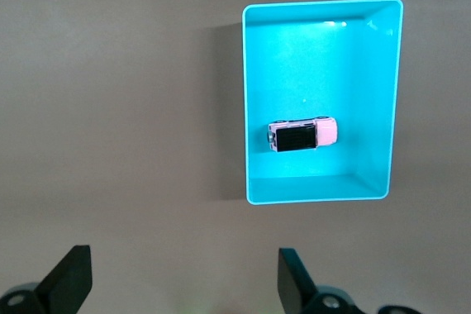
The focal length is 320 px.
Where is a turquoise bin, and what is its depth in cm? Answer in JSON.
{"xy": [319, 59], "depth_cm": 58.6}
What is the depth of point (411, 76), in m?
0.593
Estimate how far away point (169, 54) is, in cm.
59.0
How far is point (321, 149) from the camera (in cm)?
62.3
